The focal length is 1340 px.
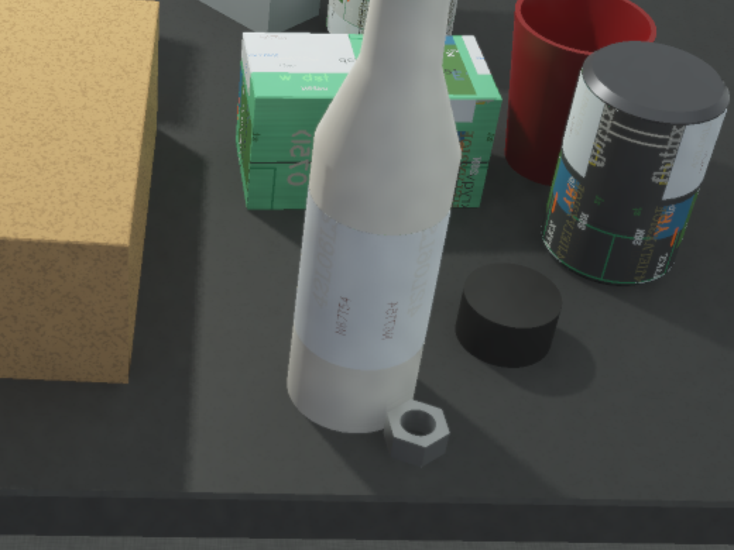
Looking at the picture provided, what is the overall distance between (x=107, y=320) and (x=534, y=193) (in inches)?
11.24

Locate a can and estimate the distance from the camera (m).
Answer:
[633,161], 0.658 m

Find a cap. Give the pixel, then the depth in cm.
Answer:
(507, 315), 64.2 cm

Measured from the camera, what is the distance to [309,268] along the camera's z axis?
0.56 m

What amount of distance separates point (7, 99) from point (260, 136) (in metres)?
0.13

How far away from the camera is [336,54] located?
721 millimetres

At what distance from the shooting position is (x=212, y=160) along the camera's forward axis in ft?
2.48

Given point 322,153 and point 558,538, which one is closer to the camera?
point 322,153

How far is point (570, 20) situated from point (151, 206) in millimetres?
265

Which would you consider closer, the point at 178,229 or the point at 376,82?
the point at 376,82

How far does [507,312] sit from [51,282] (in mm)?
216

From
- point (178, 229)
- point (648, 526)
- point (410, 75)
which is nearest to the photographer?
point (410, 75)

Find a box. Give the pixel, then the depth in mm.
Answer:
(19, 181), 586 mm

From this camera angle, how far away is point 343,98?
0.52 metres

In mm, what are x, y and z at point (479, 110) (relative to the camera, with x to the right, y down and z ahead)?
(59, -87, 708)

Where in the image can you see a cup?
(558, 66)

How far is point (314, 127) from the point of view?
697 millimetres

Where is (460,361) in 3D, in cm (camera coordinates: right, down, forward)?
(4.6, 4.2, 65.3)

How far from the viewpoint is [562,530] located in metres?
0.60

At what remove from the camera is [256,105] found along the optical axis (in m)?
0.68

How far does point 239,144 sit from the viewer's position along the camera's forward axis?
0.76m
